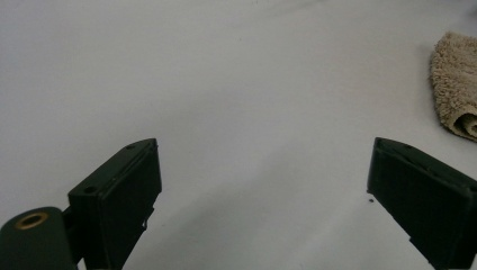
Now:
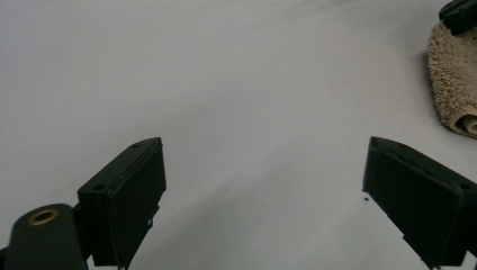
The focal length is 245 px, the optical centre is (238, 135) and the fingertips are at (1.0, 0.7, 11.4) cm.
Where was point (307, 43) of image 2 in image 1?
[296, 40]
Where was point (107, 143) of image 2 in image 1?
[100, 145]
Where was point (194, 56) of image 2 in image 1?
[185, 54]
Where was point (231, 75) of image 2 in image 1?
[223, 74]
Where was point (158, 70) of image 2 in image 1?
[149, 69]
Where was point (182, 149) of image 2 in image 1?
[178, 149]
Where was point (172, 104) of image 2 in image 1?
[167, 103]
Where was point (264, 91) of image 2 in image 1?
[258, 89]
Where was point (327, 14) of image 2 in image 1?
[310, 10]
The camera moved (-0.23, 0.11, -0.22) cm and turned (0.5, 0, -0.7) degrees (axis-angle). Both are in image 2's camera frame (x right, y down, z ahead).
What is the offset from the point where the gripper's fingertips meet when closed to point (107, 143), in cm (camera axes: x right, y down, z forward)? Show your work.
Same point in image 1: (100, 145)
Lens distortion: small
Corrected for the turn = (100, 145) rotated by (-0.5, 0, 0.7) degrees = (100, 145)
Parallax in x = 100 − 107 = -7 px, too small to triangulate
Depth by eye ≈ 15.5 cm
Right of the camera = (x − centre x) × depth / focal length = (107 − 238) × 15.5 / 245 = -8.3 cm
Down from the camera = (y − centre y) × depth / focal length = (143 − 135) × 15.5 / 245 = 0.5 cm
From the fingertips = (right, down, depth) − fingertips = (-8.3, 0.5, 15.5) − (1.0, 0.7, 11.4) = (-9.3, -0.2, 4.1) cm
Would closing now pinch that exact spot? no
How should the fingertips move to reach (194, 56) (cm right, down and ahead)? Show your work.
Same point in image 1: (185, 54)
Lens distortion: small
Corrected for the turn = (185, 54) rotated by (-0.5, 0, 0.7) degrees = (186, 56)
Parallax in x = 186 − 194 = -8 px, too small to triangulate
Depth by eye ≈ 21.6 cm
Right of the camera = (x − centre x) × depth / focal length = (194 − 238) × 21.6 / 245 = -3.9 cm
Down from the camera = (y − centre y) × depth / focal length = (56 − 135) × 21.6 / 245 = -7.0 cm
From the fingertips = (right, down, depth) − fingertips = (-3.9, -7.0, 21.6) − (1.0, 0.7, 11.4) = (-4.9, -7.7, 10.2) cm
Would closing now pinch that exact spot? no
